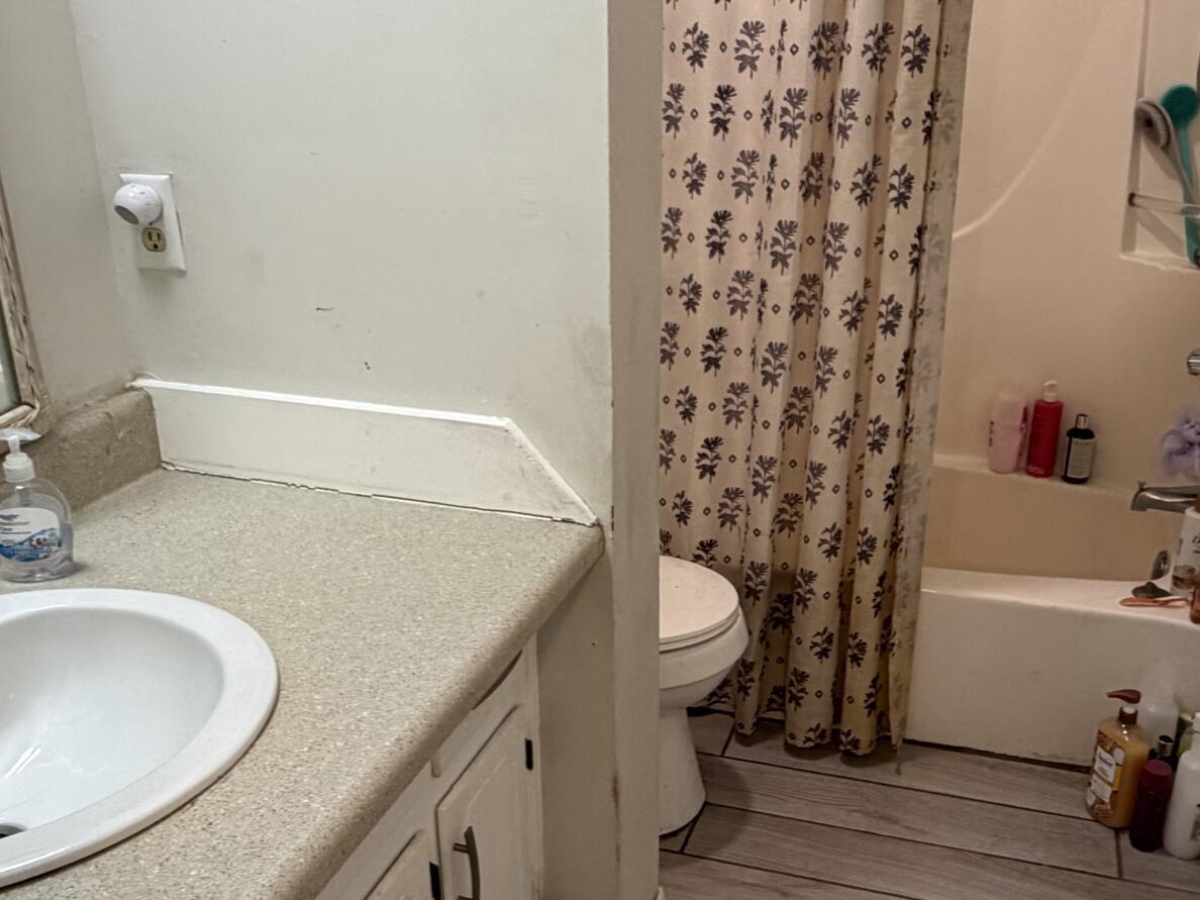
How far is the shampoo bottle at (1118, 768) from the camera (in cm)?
215.1
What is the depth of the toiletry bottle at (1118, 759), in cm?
215.1
